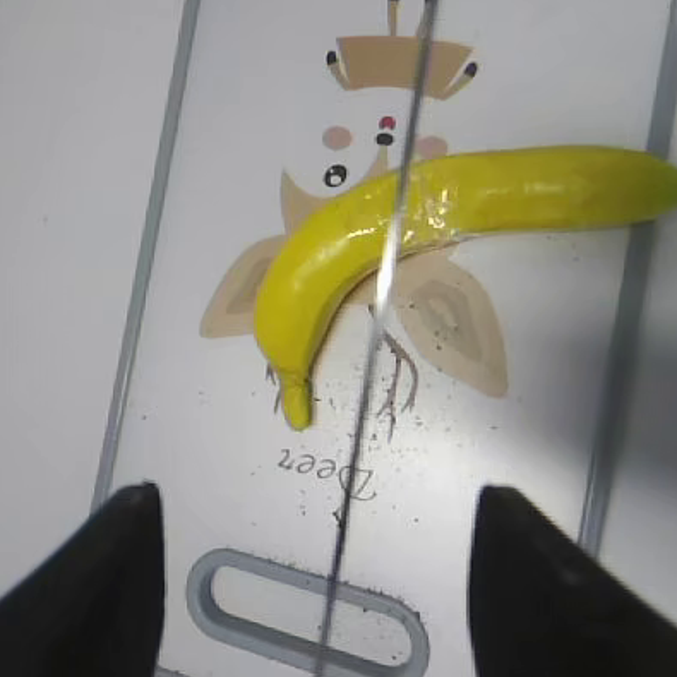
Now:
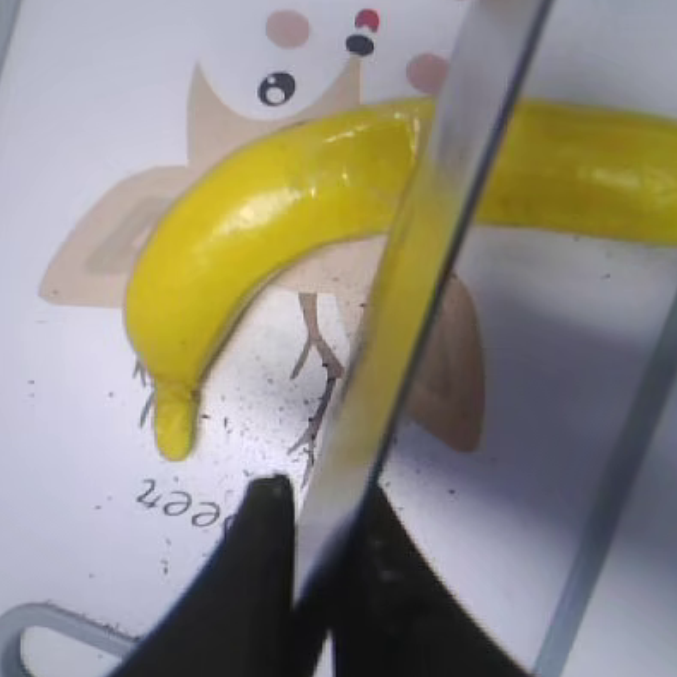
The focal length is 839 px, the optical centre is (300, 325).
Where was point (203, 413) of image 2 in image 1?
[315, 397]
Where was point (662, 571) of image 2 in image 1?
[659, 466]
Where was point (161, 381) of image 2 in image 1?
[283, 374]
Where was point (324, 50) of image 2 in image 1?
[362, 146]
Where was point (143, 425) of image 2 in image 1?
[276, 412]
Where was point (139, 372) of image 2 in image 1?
[270, 375]
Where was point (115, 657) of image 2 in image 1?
[277, 581]
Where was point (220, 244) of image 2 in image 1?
[307, 273]
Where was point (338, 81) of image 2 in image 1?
[374, 164]
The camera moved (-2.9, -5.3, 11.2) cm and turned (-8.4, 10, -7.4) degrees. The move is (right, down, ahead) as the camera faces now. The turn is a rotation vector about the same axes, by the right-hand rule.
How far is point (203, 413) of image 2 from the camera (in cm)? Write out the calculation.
In image 1: (315, 397)
Lens distortion: small
With the camera's turn undone = (315, 397) rotated by (8.4, -10, 7.4) degrees = (166, 266)
Disparity in y = 266 - 413 = -147 px
Pixels from centre = 266 - 325 = -59 px
Depth = (focal length * move down - pixels from centre * move ahead) / disparity = (839 * (-5.3) - (-59) * 11.2) / (-147) = (-4446.7 - (-660.8)) / (-147) = -3785.9 / (-147) = 25.8 cm
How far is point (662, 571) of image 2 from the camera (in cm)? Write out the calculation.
In image 1: (659, 466)
Lens distortion: small
With the camera's turn undone = (659, 466) rotated by (8.4, -10, 7.4) degrees = (480, 370)
Disparity in y = 370 - 571 = -201 px
Pixels from centre = 370 - 325 = 45 px
Depth = (focal length * move down - pixels from centre * move ahead) / disparity = (839 * (-5.3) - 45 * 11.2) / (-201) = (-4446.7 - 504) / (-201) = -4950.7 / (-201) = 24.6 cm
